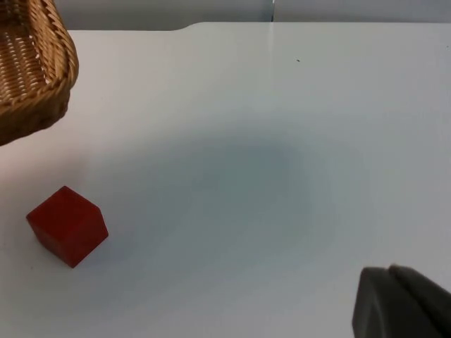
For my lab report, what is the width of the cube?
=> Something like 6.8 centimetres.
Give me the range from the camera to the cube.
=> Somewhere near 40.3 centimetres.
